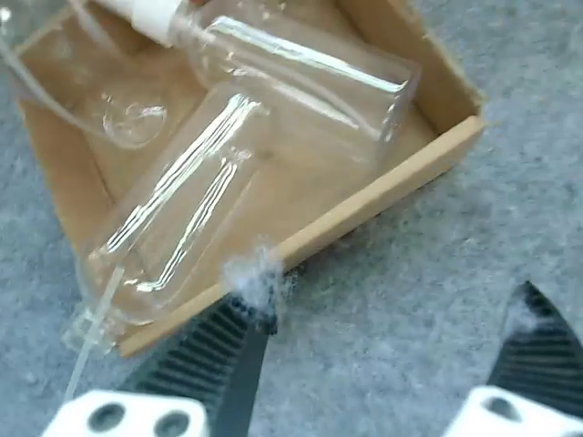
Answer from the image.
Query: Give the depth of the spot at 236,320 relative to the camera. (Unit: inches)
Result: 4.3 inches.
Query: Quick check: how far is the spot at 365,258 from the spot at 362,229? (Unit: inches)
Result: 0.5 inches.
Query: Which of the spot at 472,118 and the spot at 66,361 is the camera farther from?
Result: The spot at 66,361.
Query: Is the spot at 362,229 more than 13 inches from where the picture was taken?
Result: No.
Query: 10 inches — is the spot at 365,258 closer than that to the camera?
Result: Yes.
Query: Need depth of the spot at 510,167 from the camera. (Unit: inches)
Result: 6.6 inches.
